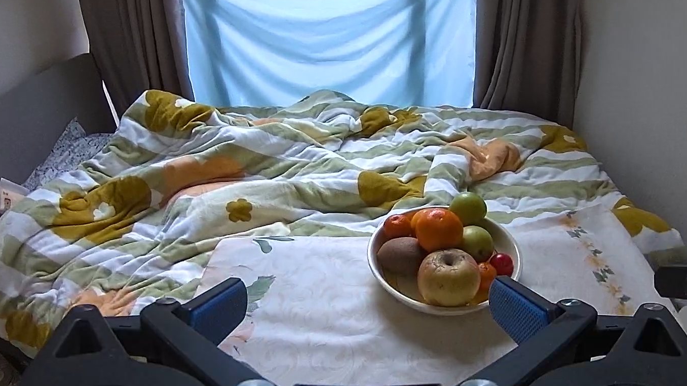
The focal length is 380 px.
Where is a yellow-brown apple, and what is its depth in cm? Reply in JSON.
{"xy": [447, 278], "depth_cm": 38.6}
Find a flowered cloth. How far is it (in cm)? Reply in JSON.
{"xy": [326, 296], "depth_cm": 45.2}
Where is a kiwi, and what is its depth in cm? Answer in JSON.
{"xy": [399, 254], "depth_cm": 45.6}
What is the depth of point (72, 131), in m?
1.133
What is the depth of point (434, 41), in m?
1.552
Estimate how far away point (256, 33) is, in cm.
150.4
